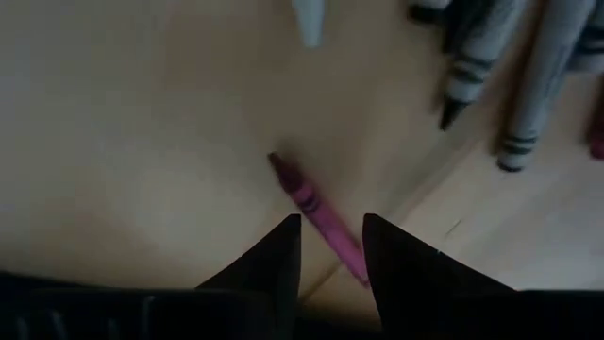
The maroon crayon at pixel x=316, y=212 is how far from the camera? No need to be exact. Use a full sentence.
From the lens, the maroon crayon at pixel x=316, y=212 is about 5 inches away.
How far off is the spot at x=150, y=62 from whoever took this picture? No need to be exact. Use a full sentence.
Relative to the camera, the spot at x=150, y=62 sits at a depth of 3 inches.
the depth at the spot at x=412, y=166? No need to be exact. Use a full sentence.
From the viewpoint of this photo, the spot at x=412, y=166 is 4 inches away.
